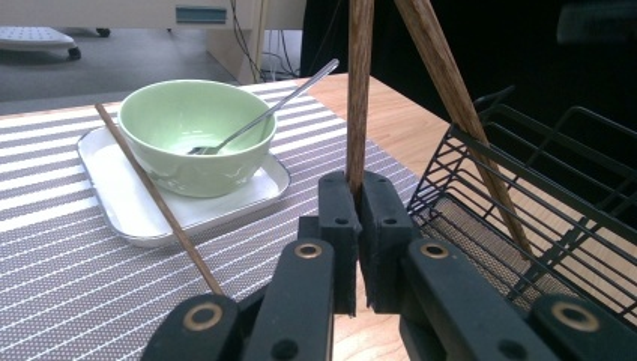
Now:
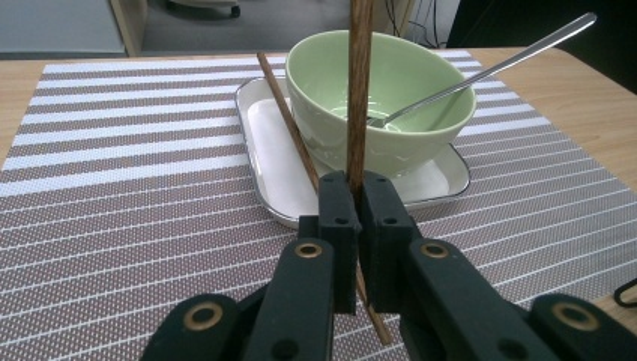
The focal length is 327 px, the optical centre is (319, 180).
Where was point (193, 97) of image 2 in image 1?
[29, 153]
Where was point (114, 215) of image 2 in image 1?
out of view
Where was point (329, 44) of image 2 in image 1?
[158, 94]
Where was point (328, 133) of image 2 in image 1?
[164, 166]
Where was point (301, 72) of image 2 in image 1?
[134, 121]
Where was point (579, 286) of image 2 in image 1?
hidden
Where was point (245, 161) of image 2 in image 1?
[96, 202]
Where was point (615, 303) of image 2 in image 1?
hidden
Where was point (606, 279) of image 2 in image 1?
hidden
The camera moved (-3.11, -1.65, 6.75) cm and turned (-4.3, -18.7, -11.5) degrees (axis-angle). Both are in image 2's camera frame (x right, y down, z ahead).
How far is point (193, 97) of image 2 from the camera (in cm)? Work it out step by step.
Same point in image 1: (29, 153)
Lens distortion: small
Without the rotation = (29, 153) rotated by (4.3, 18.7, 11.5) degrees = (189, 97)
Parallax in x = 189 - 193 = -4 px, too small to triangulate
Depth by eye: about 27.6 cm
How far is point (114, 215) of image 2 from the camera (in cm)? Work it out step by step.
Same point in image 1: out of view, so can't triangulate
Depth by eye: about 19.1 cm
